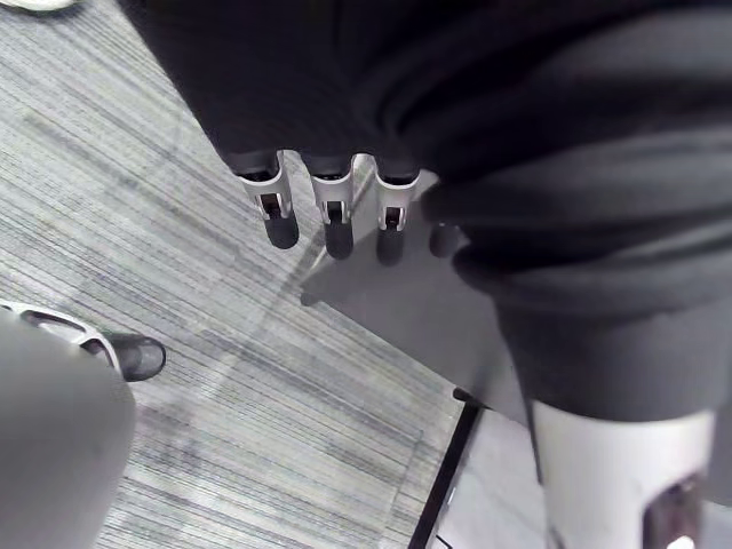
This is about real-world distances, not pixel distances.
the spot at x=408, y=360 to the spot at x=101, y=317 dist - 50 centimetres.
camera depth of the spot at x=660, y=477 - 6 centimetres.
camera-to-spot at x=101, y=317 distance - 49 centimetres.
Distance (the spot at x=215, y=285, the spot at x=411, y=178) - 50 centimetres.
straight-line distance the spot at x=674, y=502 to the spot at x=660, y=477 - 1 centimetre.
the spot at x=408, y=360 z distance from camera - 68 centimetres.
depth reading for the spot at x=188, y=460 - 52 centimetres.
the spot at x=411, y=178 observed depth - 13 centimetres.
